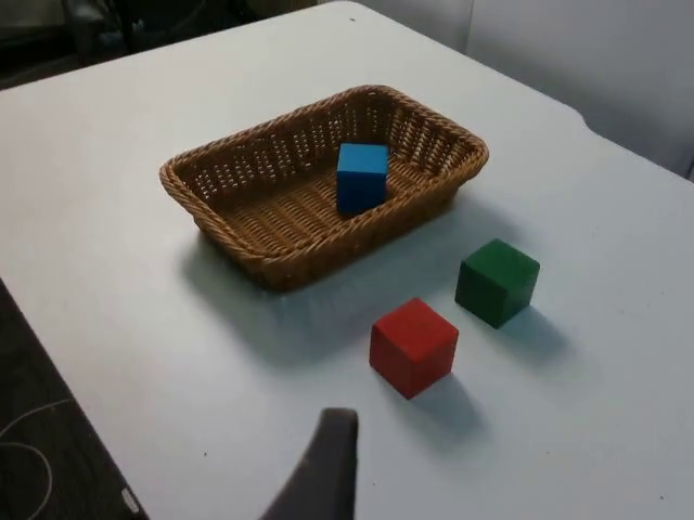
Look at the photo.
Judging by eye, the point at 179,398 is 0.518m from the camera.
Comparing the point at 385,98 and the red cube at 413,345, the smaller distance from the camera belongs to the red cube at 413,345.
The range from the camera to the green cube at 497,281 is 0.556m.
In camera coordinates, the point at 235,145 has a depth of 0.679m.
From the camera's viewpoint, the farther of the point at 31,134 and the point at 511,263 is the point at 31,134.
